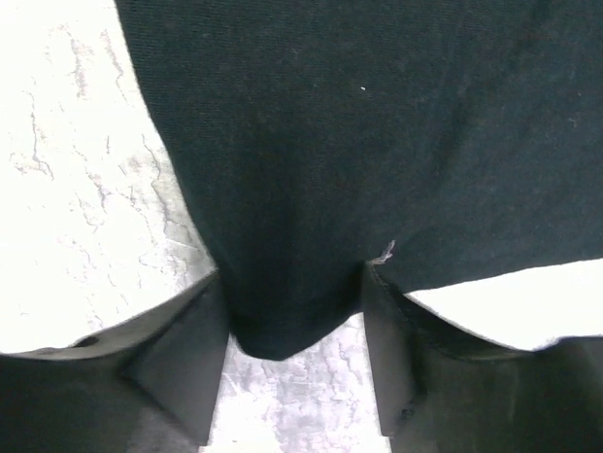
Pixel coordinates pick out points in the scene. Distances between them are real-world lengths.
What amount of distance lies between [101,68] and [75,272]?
0.240 feet

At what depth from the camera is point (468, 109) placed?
0.403 feet

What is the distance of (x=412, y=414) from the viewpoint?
75mm

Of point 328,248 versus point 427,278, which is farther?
point 427,278

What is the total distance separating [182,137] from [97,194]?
0.038 m

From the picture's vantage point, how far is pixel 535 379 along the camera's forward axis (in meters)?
0.039

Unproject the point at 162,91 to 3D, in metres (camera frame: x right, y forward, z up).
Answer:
(-0.040, 0.110, 0.039)

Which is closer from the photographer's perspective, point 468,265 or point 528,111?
point 528,111

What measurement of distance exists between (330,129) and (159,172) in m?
0.059

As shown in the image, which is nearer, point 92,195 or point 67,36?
point 67,36

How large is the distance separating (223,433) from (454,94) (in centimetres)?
18.6

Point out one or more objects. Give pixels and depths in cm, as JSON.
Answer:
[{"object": "t-shirt", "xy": [361, 120], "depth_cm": 11.9}]

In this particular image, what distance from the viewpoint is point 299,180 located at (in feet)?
0.410

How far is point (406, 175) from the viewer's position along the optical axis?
5.12 inches

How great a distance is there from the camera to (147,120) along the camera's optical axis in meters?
0.121

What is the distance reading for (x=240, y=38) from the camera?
10.4 centimetres

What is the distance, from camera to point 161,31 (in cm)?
10.2

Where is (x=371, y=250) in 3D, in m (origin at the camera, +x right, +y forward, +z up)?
(0.027, 0.146, -0.009)
